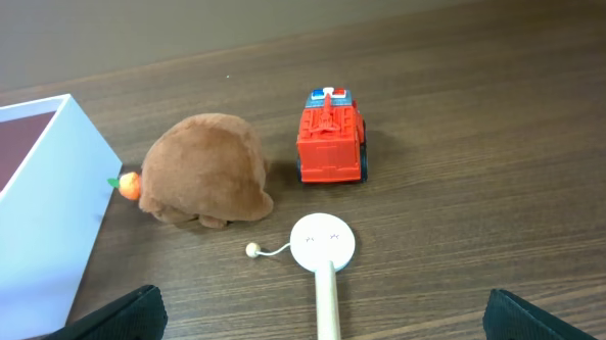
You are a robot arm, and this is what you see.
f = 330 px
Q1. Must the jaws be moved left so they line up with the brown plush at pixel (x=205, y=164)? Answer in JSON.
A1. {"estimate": true}

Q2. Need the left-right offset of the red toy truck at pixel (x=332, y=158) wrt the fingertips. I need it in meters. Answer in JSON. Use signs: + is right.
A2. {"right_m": 0.006}

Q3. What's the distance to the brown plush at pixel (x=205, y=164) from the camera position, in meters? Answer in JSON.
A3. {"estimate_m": 0.254}

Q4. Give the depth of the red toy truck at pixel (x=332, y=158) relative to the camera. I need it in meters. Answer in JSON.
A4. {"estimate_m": 0.271}

